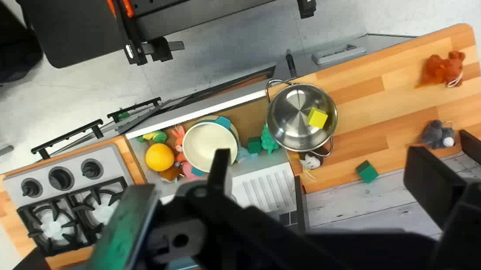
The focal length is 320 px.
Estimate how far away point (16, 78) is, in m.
1.24
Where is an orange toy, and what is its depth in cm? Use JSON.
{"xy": [443, 69], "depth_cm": 61.0}
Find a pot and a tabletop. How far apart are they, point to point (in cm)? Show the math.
Pot: pixel (292, 121), depth ~ 66.2 cm
Tabletop: pixel (387, 111), depth ~ 65.9 cm
Gap in the image plane ~ 19.4 cm
Depth gap = 66.2 - 65.9 = 0.3 cm
Total distance = sqrt(gap in the image plane**2 + depth gap**2) = sqrt(19.4**2 + 0.3**2) = 19.4 cm
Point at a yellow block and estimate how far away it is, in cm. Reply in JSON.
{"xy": [317, 118], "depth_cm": 63.3}
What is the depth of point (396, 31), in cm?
119.1
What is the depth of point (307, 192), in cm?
73.3
